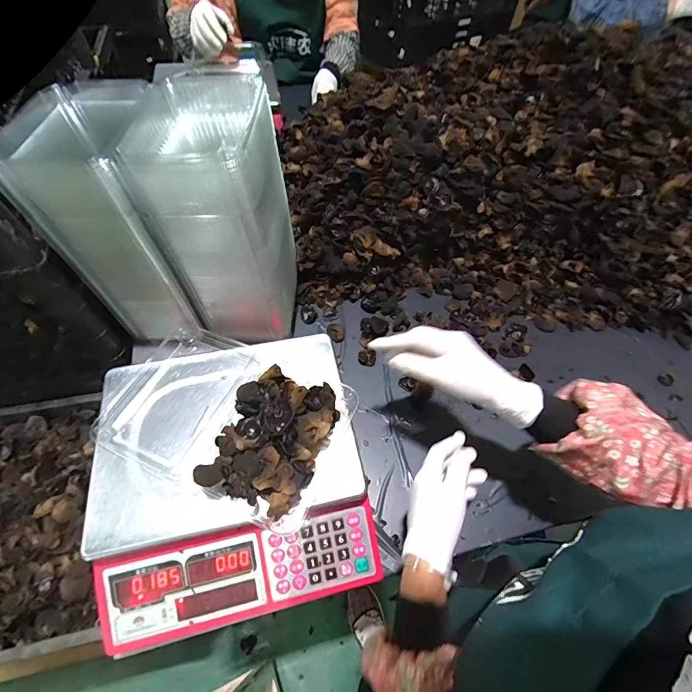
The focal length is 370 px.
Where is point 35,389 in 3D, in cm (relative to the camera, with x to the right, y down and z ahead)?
(-54.7, 7.7, 65.4)

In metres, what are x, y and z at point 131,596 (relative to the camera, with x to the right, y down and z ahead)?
(-0.227, 0.266, 0.393)

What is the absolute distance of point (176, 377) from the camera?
1.565ft

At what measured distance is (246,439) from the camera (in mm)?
393

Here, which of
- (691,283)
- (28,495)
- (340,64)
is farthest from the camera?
(340,64)

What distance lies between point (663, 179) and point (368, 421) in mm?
670

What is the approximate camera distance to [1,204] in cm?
39.6

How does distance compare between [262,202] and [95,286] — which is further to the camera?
[95,286]

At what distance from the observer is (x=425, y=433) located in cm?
56.3

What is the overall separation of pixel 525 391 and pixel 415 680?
0.270m

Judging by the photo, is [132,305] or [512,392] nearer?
[512,392]

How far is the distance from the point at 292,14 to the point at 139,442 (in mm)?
1202

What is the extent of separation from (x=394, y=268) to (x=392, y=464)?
0.357m

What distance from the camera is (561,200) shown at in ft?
2.142

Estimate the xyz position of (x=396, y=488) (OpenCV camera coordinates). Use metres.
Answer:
(0.070, 0.198, 0.514)

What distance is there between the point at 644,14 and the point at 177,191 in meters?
1.576

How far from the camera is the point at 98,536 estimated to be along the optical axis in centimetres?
37.7

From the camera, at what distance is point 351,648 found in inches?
40.50

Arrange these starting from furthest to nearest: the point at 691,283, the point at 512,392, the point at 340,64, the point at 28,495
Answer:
the point at 340,64, the point at 691,283, the point at 28,495, the point at 512,392

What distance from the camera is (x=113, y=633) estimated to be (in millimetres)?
388

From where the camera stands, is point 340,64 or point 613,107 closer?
point 613,107

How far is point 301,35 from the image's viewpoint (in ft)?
3.503

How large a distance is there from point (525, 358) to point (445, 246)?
261mm
